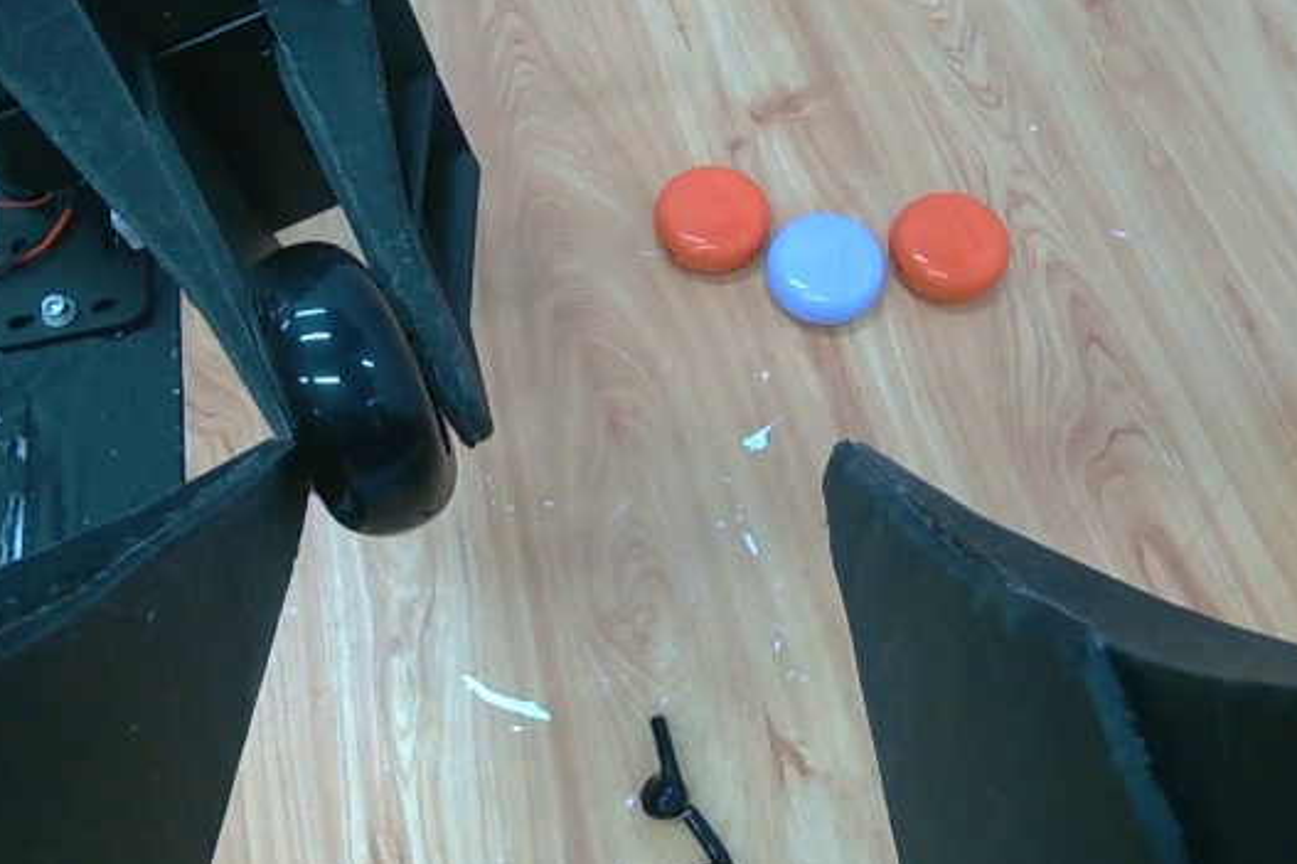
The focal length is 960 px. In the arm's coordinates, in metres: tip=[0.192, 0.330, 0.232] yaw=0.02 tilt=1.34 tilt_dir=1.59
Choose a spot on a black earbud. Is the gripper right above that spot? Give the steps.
Black earbud: pixel (665, 796)
Where the gripper would land: (584, 675)
Error right in the image ≈ 0.028 m
Error up in the image ≈ -0.040 m
Image right, in the arm's axes = (cos(yaw), sin(yaw)) = (cos(0.02), sin(0.02)) = (1.000, 0.020)
Image up, in the arm's axes = (-sin(yaw), cos(yaw)) = (-0.020, 1.000)
Move = error right × image right + error up × image up = 0.028 × (1.000, 0.020) + (-0.040) × (-0.020, 1.000) = (0.029, -0.039) m
Goal = tip + move = (0.192, 0.330) + (0.029, -0.039) = (0.221, 0.291) m
Length of the move = √(0.029² + (-0.039)²) = 0.049 m
Lined up (within 0.02 m)? 0.049 ≥ 0.02, so no
